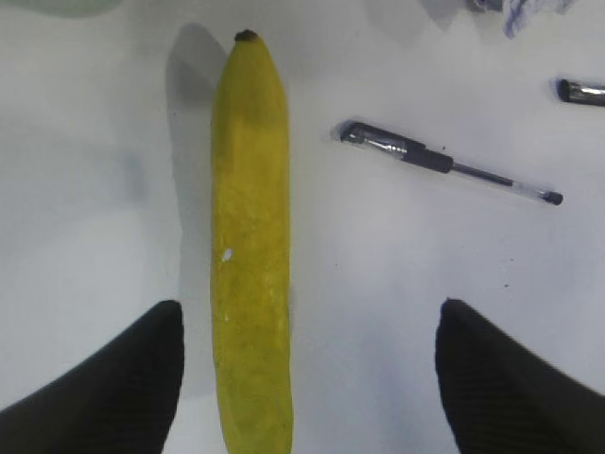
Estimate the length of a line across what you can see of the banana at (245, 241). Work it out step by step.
True span ≈ 3.6 cm
Edge pixels: (213, 242), (288, 241)
Span in pixels = √((288 - 213)² + (242 - 241)²) = 75 px
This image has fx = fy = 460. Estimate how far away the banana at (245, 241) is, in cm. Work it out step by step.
Depth = focal length · true span / span in pixels = 460 · 3.6 / 75 = 22.1 cm
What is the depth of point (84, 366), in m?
0.09
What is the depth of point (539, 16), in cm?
27.9
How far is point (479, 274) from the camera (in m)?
0.29
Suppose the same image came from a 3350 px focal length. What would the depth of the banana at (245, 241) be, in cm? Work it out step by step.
Depth = focal length · true span / span in pixels = 3350 · 3.6 / 75 = 160.8 cm
